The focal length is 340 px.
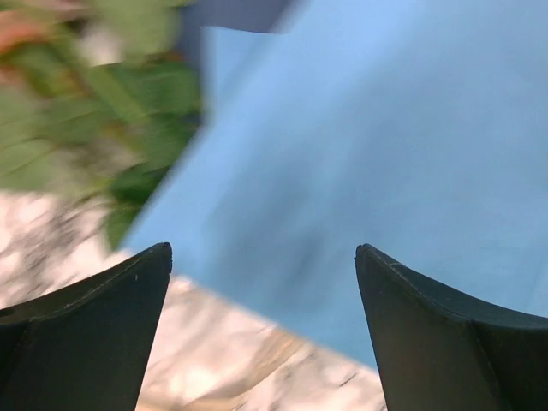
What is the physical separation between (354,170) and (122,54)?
0.571ft

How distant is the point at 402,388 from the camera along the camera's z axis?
9.8 centimetres

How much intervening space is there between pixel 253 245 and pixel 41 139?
0.524 feet

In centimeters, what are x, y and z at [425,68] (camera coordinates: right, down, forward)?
(7.2, -6.8, 16.1)

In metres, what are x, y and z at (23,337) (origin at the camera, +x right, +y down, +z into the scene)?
(-0.049, 0.025, 0.064)

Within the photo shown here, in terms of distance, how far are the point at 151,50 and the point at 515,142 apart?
0.707 ft

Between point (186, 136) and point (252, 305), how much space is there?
4.63 inches

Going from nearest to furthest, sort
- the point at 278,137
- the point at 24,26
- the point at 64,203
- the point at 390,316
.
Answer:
the point at 390,316 < the point at 278,137 < the point at 24,26 < the point at 64,203

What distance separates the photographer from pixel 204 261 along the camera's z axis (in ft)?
0.651

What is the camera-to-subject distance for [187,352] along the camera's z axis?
0.910 feet

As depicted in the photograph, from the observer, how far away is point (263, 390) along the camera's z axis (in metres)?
0.274

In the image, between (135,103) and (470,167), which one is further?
(135,103)

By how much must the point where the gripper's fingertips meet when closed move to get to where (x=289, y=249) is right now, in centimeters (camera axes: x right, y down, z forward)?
(1.4, 0.4, 4.2)

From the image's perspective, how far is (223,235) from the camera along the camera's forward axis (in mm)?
190

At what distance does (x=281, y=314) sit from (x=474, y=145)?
0.148 m

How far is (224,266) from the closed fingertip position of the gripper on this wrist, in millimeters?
57

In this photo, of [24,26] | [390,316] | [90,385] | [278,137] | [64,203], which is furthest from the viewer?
[64,203]

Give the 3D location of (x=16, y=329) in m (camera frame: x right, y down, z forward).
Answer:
(-0.049, 0.023, 0.063)

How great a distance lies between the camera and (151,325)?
0.127 meters

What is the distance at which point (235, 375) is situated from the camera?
275mm

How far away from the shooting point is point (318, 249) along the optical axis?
0.191 meters

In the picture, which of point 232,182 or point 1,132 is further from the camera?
point 1,132

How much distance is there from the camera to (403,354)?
0.096 m

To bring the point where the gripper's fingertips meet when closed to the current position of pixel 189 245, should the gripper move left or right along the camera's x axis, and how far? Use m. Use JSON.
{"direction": "left", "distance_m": 0.044}

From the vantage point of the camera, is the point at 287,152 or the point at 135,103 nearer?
the point at 287,152

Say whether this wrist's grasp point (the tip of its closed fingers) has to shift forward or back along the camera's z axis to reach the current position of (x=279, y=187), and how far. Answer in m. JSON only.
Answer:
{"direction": "forward", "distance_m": 0.032}

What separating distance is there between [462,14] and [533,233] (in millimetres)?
123
